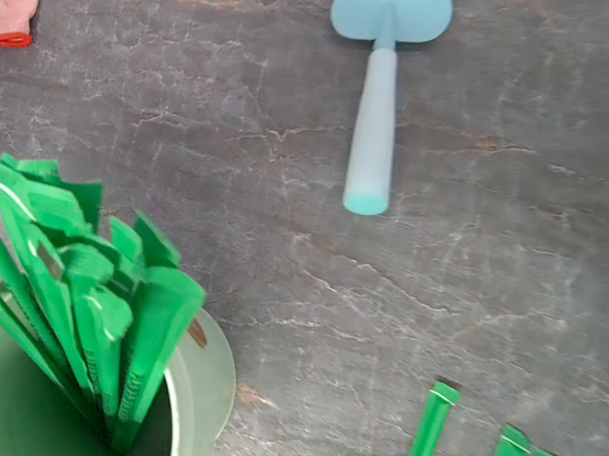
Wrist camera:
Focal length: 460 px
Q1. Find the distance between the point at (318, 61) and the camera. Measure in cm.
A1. 33.7 cm

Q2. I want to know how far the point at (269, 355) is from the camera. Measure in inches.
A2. 11.7 in

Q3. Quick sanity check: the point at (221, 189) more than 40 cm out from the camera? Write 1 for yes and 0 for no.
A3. 0

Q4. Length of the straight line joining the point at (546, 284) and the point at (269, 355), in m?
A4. 0.164 m

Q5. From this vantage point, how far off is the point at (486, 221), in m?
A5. 0.321 m

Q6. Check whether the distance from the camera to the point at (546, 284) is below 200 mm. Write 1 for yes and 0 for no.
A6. 0

